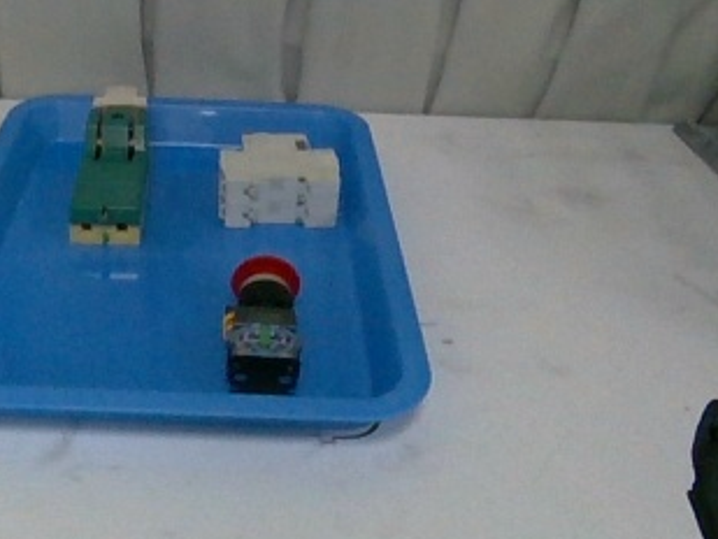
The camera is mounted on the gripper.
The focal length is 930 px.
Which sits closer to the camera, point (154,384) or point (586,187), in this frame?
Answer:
point (154,384)
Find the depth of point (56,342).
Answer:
approximately 488mm
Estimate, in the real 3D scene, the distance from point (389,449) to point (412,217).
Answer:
approximately 215mm
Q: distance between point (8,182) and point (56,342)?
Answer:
approximately 145mm
